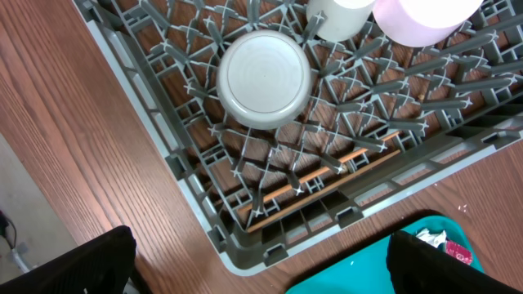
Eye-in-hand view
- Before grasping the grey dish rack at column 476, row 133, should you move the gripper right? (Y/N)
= Y.
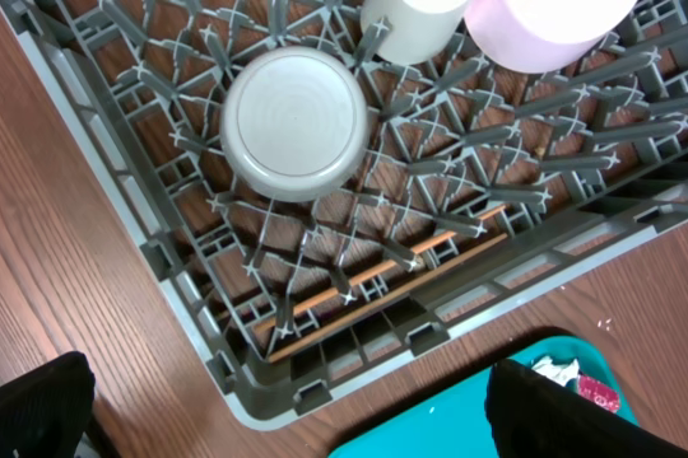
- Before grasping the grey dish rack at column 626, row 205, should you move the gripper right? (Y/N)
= Y.
